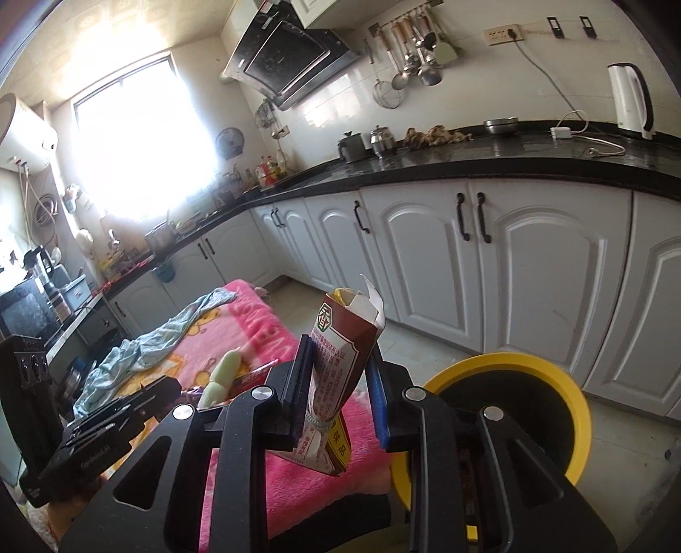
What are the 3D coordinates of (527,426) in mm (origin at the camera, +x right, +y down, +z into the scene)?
(327, 254, 309)

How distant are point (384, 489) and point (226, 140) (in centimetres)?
260.7

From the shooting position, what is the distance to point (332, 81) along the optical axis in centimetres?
123.6

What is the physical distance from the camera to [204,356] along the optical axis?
531 millimetres

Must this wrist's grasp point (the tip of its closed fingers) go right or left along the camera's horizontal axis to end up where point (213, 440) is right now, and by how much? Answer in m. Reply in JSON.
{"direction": "left", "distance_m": 0.040}

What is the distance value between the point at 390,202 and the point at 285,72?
4.198 ft

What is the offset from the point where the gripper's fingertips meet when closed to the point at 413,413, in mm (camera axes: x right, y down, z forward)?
(22, 5, -58)

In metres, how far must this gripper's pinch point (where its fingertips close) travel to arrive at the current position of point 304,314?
1.513

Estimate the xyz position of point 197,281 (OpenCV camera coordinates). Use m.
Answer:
(-1.002, 0.014, 1.663)

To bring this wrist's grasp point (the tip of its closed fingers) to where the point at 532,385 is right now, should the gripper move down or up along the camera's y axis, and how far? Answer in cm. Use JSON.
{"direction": "down", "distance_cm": 12.2}

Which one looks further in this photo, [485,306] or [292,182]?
[292,182]

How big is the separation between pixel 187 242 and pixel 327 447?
72.92 inches

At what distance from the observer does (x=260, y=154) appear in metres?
2.222

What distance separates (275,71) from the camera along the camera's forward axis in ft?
4.118

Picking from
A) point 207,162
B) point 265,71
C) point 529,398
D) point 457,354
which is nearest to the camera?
point 529,398

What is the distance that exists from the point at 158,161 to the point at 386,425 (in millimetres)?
2554

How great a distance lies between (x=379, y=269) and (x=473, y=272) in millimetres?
423

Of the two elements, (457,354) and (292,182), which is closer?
(457,354)

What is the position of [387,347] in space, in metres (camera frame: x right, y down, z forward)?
(0.224, 0.307, 1.147)

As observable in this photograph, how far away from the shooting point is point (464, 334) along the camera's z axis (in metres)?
0.820

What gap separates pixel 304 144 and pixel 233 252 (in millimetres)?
988

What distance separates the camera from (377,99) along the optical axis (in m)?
1.095

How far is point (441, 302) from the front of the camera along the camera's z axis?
835 mm

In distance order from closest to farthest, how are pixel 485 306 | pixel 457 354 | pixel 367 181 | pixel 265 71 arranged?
pixel 485 306
pixel 367 181
pixel 457 354
pixel 265 71

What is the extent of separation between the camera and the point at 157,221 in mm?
1826

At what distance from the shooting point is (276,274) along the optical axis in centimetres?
202.4

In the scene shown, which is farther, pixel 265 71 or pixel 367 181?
pixel 265 71
